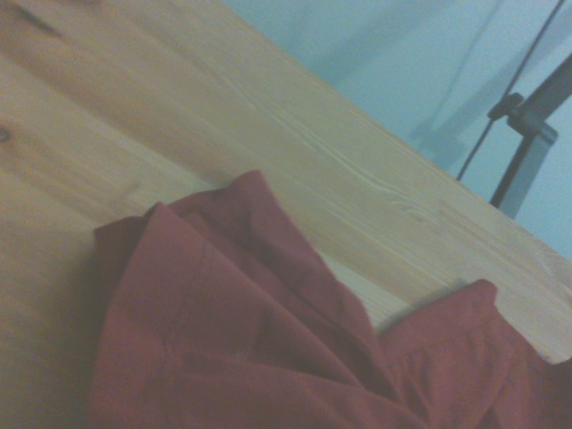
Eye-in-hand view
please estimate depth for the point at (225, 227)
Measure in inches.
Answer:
10.8
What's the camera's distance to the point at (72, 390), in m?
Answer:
0.200
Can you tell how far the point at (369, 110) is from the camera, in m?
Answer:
0.769
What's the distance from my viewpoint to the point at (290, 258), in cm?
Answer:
27.3
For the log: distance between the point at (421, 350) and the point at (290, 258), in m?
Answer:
0.101
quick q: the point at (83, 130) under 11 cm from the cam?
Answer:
No.
